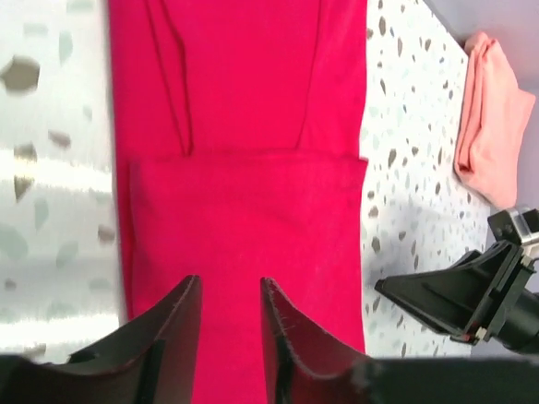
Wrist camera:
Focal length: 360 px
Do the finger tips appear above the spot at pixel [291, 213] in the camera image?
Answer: No.
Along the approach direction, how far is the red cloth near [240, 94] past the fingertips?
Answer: About 15.1 centimetres.
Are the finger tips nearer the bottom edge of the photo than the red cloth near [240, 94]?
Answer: Yes.
